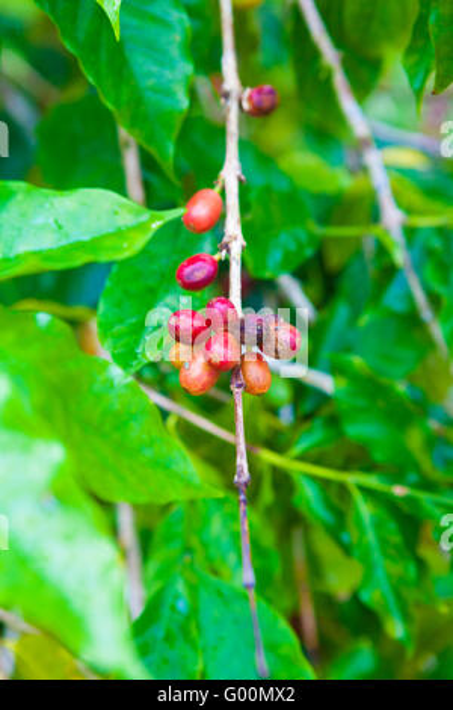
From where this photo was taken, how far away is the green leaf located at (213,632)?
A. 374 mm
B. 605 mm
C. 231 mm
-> A.
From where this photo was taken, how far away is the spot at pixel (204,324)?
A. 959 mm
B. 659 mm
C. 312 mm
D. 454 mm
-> C.
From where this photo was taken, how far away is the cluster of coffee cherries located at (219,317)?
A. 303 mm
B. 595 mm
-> A.
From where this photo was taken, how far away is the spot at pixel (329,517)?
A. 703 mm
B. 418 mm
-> B.
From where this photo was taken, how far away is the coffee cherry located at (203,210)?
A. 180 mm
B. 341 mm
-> B.
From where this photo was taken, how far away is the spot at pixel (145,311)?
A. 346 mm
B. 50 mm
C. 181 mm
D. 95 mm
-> A.
